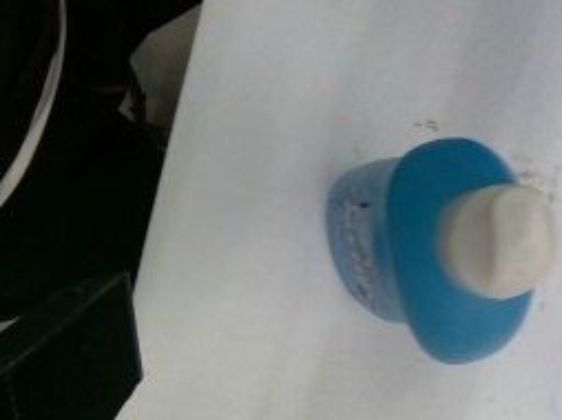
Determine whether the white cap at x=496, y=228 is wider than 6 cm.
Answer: No
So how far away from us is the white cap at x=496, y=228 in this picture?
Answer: 12.9 cm
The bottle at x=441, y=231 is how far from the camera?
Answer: 14.6 cm
